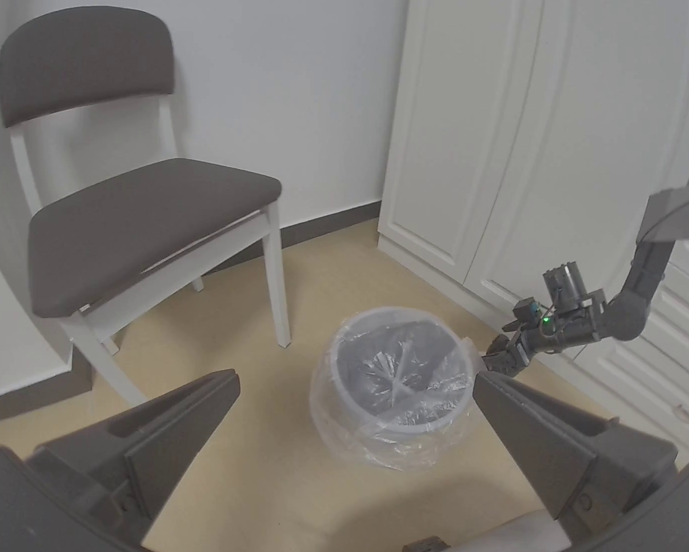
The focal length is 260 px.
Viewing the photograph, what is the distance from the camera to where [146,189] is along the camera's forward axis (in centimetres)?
35.6

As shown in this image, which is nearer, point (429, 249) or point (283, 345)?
point (283, 345)

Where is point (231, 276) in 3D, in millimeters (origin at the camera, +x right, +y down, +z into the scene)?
(-397, 6, 867)

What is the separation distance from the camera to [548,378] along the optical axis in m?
0.61

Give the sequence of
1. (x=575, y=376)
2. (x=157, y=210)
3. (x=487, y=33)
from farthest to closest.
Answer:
(x=575, y=376) > (x=487, y=33) > (x=157, y=210)

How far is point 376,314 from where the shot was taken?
0.46 meters

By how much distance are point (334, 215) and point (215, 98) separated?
0.66 m

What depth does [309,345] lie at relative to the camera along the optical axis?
68.7 centimetres

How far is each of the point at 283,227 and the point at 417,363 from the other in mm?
714

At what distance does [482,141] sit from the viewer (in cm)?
55.2

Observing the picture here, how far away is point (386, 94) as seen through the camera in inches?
35.25

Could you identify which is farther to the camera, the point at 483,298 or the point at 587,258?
the point at 483,298

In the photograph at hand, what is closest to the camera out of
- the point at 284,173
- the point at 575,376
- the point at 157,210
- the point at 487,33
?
the point at 157,210

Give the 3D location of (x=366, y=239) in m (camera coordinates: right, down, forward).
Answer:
(0.098, -0.159, 1.122)

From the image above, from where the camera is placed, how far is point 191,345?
0.64 m

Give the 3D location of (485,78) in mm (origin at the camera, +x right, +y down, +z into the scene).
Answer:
(348, -477, 469)

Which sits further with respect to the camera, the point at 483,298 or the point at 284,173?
the point at 284,173

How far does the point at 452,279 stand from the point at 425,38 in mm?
752

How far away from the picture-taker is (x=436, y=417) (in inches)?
13.21

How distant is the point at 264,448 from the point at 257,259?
65.4 cm

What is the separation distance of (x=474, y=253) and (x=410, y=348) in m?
0.40

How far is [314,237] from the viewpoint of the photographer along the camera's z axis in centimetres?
109.9

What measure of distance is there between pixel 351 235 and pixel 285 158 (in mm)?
460
